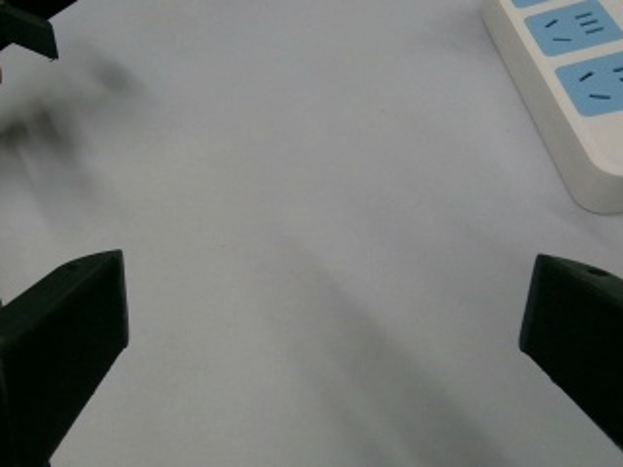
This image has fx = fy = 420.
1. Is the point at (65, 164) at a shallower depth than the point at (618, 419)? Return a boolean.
false
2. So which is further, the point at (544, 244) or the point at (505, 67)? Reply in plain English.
The point at (505, 67) lies farther out.
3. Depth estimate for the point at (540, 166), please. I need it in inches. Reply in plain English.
8.4 inches or so.
